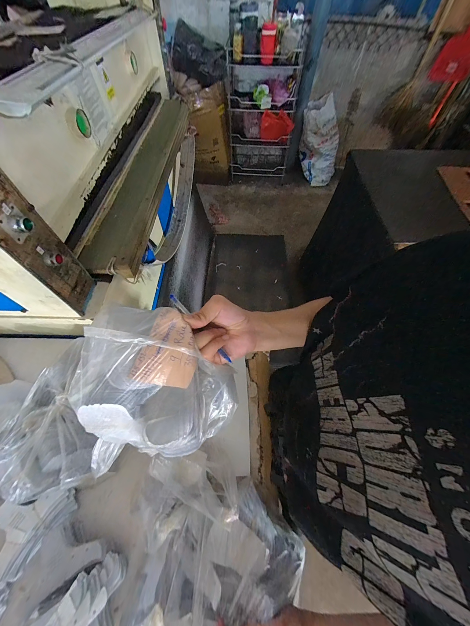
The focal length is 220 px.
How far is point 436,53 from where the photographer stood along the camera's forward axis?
1687 mm

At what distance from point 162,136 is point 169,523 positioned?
4.445 feet

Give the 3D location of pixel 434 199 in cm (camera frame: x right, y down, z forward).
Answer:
(95.1, -54.3, 106.9)

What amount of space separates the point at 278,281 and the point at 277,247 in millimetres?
368

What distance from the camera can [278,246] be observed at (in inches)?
78.57

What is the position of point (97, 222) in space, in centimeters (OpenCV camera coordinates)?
(-42.4, -27.9, 69.2)

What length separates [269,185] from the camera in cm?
246.6

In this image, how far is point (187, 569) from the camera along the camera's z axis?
0.390 metres

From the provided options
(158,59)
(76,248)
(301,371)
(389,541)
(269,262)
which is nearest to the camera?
(389,541)

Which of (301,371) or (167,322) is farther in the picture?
(301,371)

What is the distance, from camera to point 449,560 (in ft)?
0.549

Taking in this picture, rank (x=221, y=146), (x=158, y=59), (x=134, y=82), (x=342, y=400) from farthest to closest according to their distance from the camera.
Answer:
(x=221, y=146)
(x=158, y=59)
(x=134, y=82)
(x=342, y=400)

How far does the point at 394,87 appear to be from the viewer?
6.113 ft

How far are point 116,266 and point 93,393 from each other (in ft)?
1.369

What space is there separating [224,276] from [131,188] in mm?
1119

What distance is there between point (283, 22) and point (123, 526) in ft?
9.692

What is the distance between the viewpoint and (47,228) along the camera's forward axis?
0.446m

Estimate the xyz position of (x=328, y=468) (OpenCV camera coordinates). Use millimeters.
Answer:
(120, 199, 286)

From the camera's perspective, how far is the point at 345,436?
0.277m

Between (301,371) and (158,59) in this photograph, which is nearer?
(301,371)

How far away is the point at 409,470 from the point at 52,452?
580mm

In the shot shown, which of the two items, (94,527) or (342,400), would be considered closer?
(342,400)

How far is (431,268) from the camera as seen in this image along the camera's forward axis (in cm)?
111.7
